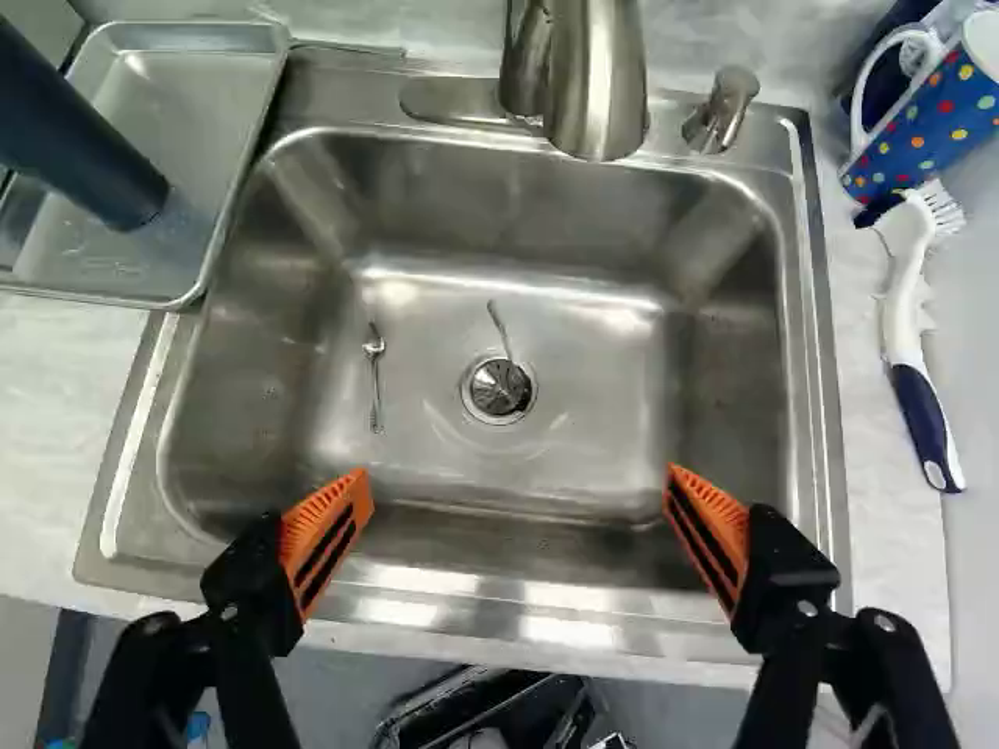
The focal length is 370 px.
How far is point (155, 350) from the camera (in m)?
0.325
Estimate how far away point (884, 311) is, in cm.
35.1
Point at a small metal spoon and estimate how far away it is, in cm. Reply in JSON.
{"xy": [372, 347], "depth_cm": 53.9}
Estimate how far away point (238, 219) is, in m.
0.355
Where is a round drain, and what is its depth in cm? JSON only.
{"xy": [497, 386], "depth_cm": 54.7}
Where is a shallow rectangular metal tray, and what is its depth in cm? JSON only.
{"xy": [184, 86], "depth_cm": 38.5}
